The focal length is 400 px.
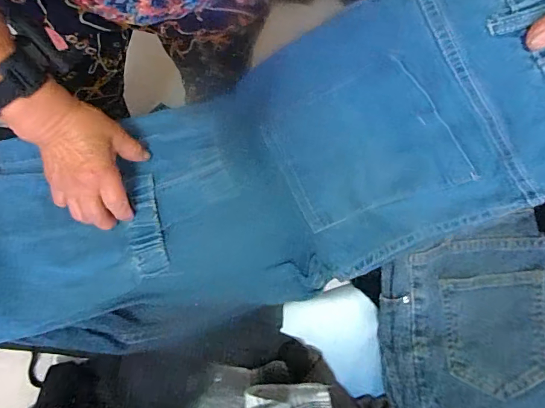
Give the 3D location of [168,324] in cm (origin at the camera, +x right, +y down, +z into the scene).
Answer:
(-12.0, 13.5, 46.8)

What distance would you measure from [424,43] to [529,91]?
88mm

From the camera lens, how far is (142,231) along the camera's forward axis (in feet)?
1.562

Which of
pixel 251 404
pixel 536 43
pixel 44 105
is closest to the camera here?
pixel 536 43

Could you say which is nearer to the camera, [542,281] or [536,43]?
[536,43]

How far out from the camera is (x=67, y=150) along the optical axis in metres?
0.379

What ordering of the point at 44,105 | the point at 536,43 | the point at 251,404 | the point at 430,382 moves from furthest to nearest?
1. the point at 430,382
2. the point at 251,404
3. the point at 44,105
4. the point at 536,43

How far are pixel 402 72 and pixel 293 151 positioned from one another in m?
0.136

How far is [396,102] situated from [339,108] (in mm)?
57

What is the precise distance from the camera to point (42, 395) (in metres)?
0.440

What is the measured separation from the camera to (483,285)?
0.502 metres

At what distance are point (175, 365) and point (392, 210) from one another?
28.7cm

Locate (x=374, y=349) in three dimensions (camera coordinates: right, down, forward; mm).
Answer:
(116, 166, 509)

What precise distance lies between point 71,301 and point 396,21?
17.22 inches

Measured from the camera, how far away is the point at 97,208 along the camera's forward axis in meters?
0.414

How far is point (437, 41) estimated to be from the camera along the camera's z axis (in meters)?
0.338

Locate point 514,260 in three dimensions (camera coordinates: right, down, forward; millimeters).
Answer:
(271, 60, 499)

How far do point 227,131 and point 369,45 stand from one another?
0.187 metres

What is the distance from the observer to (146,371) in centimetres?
44.9

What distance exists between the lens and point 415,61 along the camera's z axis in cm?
36.0

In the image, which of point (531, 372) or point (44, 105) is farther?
point (531, 372)

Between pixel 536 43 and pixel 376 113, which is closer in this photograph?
pixel 536 43

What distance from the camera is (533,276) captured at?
1.618ft
